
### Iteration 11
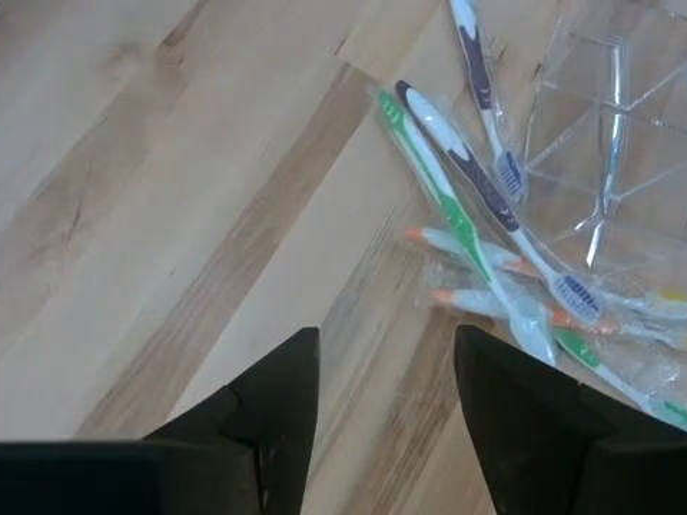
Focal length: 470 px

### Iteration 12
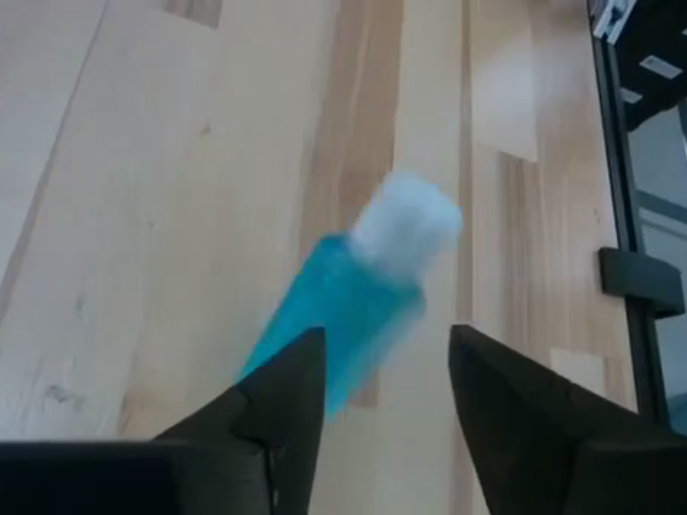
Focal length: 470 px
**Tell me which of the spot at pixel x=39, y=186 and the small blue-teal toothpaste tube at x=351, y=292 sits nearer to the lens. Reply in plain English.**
The small blue-teal toothpaste tube at x=351, y=292 is nearer.

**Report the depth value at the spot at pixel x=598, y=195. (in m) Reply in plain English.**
0.262 m from the camera.

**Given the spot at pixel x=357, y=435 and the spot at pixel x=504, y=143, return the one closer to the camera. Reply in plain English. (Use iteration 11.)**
The closer one is the spot at pixel x=357, y=435.

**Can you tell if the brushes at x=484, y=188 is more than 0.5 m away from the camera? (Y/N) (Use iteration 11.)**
N.

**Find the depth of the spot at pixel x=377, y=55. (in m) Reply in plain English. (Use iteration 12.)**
Roughly 0.235 m from the viewpoint.

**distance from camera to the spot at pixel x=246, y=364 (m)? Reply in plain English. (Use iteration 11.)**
Somewhere near 0.250 m.

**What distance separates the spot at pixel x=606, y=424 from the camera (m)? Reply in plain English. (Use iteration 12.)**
Estimated at 0.061 m.

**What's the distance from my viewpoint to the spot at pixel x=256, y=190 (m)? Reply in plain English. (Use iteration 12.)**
Its depth is about 0.189 m.

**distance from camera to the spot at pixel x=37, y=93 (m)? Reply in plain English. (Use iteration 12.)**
Maybe 0.170 m.

